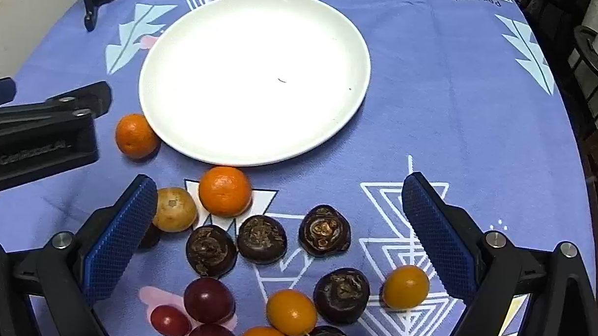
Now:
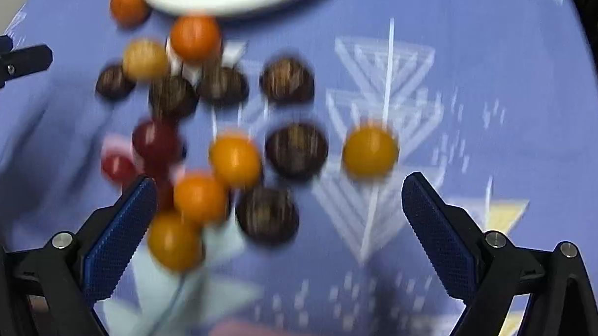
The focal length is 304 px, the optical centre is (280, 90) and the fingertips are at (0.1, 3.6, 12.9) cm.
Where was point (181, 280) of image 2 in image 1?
out of view
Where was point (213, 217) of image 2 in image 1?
out of view
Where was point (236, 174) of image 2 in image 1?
[295, 324]
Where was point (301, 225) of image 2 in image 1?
out of view
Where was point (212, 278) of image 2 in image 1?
out of view
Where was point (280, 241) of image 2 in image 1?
out of view
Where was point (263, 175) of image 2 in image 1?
[316, 320]
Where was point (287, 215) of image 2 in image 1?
out of view
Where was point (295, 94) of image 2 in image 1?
[335, 245]
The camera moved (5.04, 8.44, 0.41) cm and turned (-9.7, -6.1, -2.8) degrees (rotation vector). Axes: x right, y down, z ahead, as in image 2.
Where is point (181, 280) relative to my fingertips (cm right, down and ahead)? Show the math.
Match in image 1: out of view, so can't triangulate
Estimated depth ≈ 16.7 cm
Right of the camera ≈ -6.7 cm
Down from the camera ≈ 12.8 cm
From the fingertips = (right, down, depth) − fingertips = (-6.7, 12.8, 16.7) − (0.1, 3.6, 12.9) = (-6.8, 9.2, 3.8) cm
Is that point where the fingertips would close? no
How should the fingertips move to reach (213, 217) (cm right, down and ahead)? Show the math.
Match in image 1: out of view, so can't triangulate
Estimated depth ≈ 17.5 cm
Right of the camera ≈ -4.2 cm
Down from the camera ≈ 8.0 cm
From the fingertips = (right, down, depth) − fingertips = (-4.2, 8.0, 17.5) − (0.1, 3.6, 12.9) = (-4.3, 4.4, 4.6) cm
Is that point where the fingertips would close? no
